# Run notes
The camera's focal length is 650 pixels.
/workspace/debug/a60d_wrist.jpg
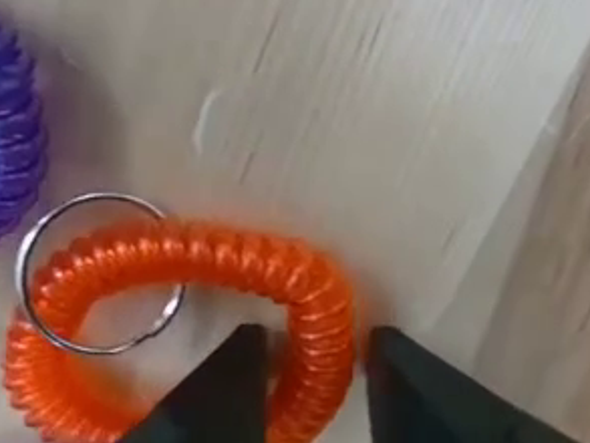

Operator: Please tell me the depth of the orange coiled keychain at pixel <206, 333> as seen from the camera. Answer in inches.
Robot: About 3.7 inches from the camera.
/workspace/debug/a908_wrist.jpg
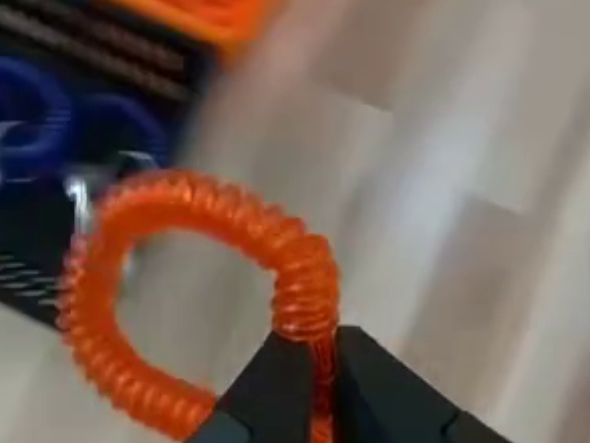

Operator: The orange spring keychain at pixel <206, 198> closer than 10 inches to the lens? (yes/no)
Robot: Yes
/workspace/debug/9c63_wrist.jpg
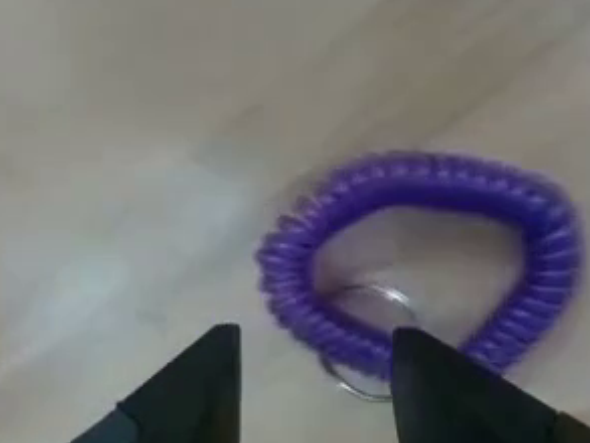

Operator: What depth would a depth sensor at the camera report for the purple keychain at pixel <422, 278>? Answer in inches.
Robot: Around 4.9 inches.
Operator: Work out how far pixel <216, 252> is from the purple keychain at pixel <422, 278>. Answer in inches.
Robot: 1.6 inches
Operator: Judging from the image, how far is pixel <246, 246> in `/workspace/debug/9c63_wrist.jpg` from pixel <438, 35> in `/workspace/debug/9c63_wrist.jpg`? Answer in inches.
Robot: I get 2.0 inches.
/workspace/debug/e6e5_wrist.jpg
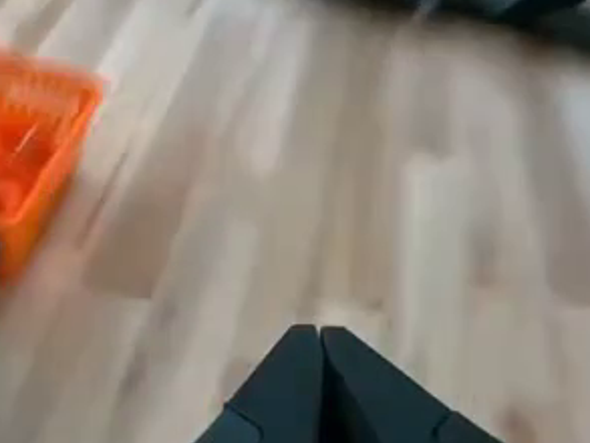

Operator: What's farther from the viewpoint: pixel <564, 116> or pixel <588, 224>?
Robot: pixel <564, 116>
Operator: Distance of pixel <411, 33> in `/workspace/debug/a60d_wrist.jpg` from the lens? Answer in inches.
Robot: 3.2 inches from the camera.
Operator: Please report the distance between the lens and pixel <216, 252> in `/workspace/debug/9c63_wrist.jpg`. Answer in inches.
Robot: Around 5.0 inches.
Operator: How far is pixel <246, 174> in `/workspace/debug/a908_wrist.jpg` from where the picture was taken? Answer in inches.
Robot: The camera is 11.1 inches from pixel <246, 174> in `/workspace/debug/a908_wrist.jpg`.
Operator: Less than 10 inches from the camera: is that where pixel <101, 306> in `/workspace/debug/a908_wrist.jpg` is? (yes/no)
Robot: Yes
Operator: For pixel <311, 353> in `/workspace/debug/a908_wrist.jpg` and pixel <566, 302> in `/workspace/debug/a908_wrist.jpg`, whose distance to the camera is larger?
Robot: I'd go with pixel <566, 302> in `/workspace/debug/a908_wrist.jpg`.
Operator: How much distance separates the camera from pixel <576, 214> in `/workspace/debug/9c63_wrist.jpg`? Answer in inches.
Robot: Somewhere near 4.5 inches.
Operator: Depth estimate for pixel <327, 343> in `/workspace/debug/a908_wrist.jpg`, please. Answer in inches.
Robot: 3.8 inches, roughly.
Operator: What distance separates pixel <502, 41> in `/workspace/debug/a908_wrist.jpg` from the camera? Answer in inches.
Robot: Its depth is about 11.6 inches.
